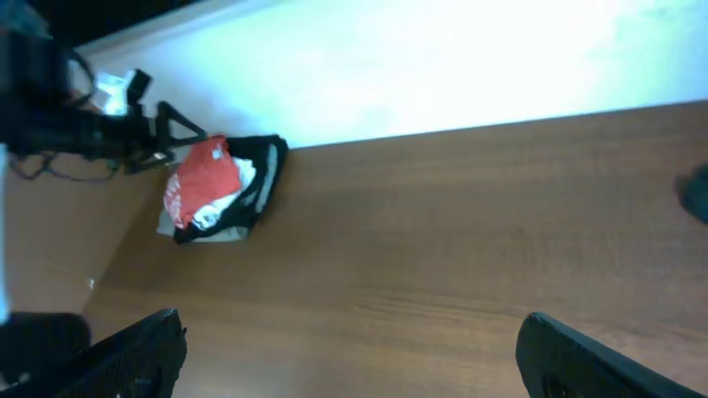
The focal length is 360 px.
Question: Need the closer of the point at x=301, y=375 and the point at x=268, y=114 to the camera. Format: JSON
Answer: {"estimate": "point at x=301, y=375"}

Question: For this image, determine the depth of the point at x=628, y=149. Measure in cm. Format: JSON
Answer: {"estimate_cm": 62.3}

Question: How far off is the point at x=457, y=198 from whoever took this picture in cm? Format: JSON
Answer: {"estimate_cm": 69.6}

Question: What distance separates the point at x=76, y=72 from the camera in cm? Format: JSON
Answer: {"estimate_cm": 43.3}

Question: Depth of the point at x=676, y=275 from the viewer in cm? Format: JSON
Answer: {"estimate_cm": 49.3}

Question: Checking: how far is the point at x=76, y=72 from the point at x=628, y=149 in cm? Format: JSON
Answer: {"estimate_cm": 84.6}

Question: What's the range from the camera to the point at x=429, y=380 in cm? Format: JSON
Answer: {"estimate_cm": 53.2}

